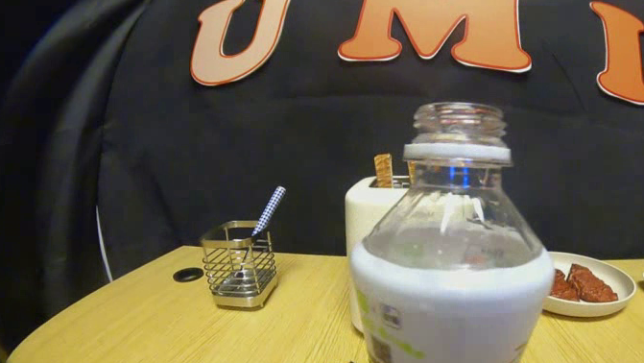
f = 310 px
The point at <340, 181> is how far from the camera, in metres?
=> It's about 0.555 metres away.
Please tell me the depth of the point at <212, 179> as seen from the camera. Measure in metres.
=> Somewhere near 0.640 metres.
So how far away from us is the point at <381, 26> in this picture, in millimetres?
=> Somewhere near 510 millimetres.
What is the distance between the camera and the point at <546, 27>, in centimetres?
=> Roughly 43.1 centimetres.
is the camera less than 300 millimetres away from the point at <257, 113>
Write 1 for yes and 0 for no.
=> 0
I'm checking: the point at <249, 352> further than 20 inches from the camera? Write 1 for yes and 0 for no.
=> 0
